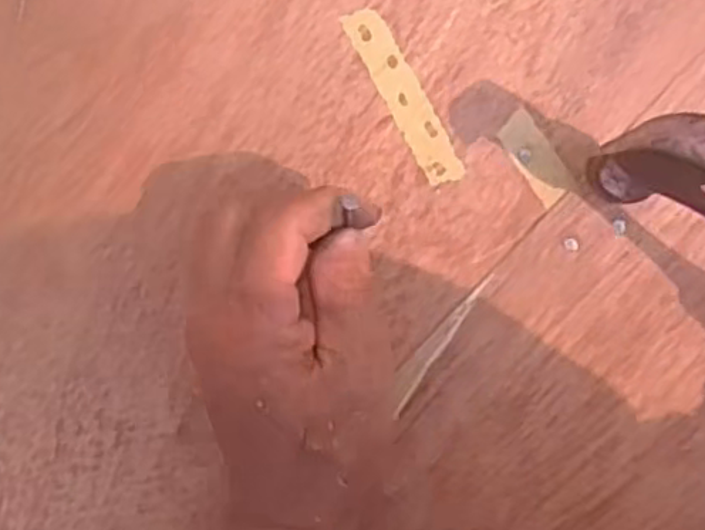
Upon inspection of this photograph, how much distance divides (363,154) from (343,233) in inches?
2.57

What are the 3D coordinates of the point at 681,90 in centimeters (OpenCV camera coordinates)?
(13.2, -7.1, 36.1)

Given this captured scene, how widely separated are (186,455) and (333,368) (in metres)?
0.121

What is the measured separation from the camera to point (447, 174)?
14.44 inches

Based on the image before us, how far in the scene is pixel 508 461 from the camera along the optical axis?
380 millimetres

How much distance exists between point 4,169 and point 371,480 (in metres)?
0.213

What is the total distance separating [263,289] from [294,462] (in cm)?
6.0

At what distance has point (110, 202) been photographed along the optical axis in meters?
0.368

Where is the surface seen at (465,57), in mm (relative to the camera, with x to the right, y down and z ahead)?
(47, -87, 361)

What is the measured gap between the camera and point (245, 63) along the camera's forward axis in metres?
0.362

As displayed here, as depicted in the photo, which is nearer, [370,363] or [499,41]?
[370,363]

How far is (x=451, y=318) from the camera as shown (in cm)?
37.3

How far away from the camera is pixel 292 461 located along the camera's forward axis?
293mm

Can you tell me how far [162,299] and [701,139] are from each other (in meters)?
0.223

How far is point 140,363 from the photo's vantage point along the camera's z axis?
1.244 feet

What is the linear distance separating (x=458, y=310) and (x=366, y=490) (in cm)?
8.8

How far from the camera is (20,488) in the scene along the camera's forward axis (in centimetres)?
38.8

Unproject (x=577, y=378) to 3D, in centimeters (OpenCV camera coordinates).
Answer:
(9.3, 4.7, 37.5)

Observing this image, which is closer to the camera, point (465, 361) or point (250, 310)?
point (250, 310)

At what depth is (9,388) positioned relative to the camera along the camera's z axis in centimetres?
38.2

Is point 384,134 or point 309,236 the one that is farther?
point 384,134
